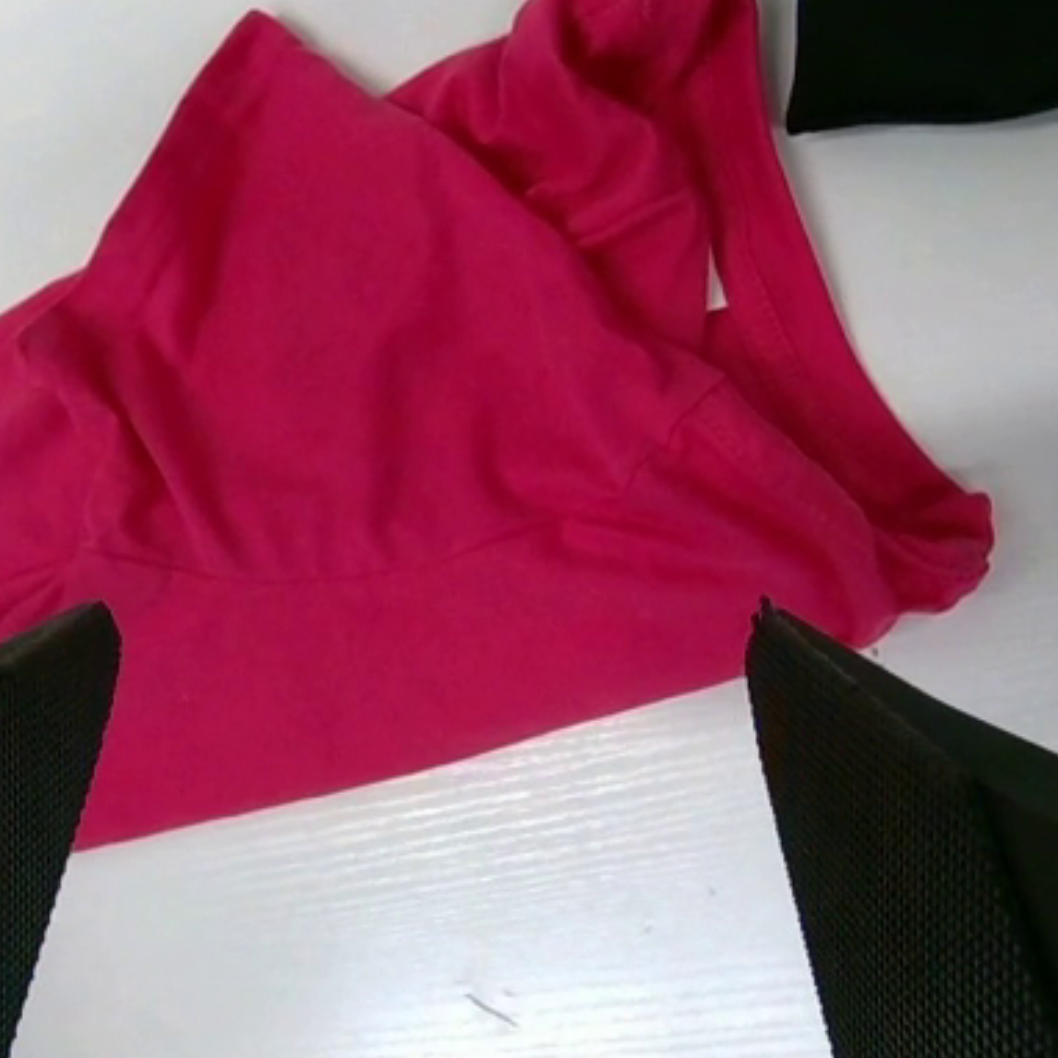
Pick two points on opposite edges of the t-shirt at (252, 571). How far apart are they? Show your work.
Real size ≈ 20.0 cm
Edges: (138, 177), (317, 794)
Apparent size = sqrt((317 - 138)^2 + (794 - 177)^2) = 642 px
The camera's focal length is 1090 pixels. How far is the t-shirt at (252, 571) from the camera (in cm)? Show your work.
Distance from the camera = focal length * real size / apparent size = 1090 * 20.0 / 642 = 34.0 cm
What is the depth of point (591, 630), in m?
0.295
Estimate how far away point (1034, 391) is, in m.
0.278
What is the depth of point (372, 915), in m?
0.342
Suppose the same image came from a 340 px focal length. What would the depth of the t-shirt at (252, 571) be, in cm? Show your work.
Distance from the camera = focal length * real size / apparent size = 340 * 20.0 / 642 = 10.6 cm
